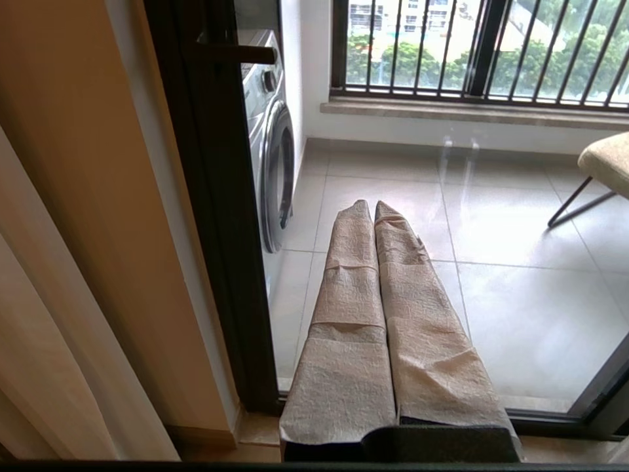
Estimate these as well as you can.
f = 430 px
depth at the spot at (329, 164) = 211 centimetres
the spot at (563, 266) camera depth = 164 centimetres
the spot at (563, 301) observed depth = 152 centimetres
lens-to-spot at (424, 59) distance = 202 centimetres
camera range to the spot at (295, 216) = 185 centimetres
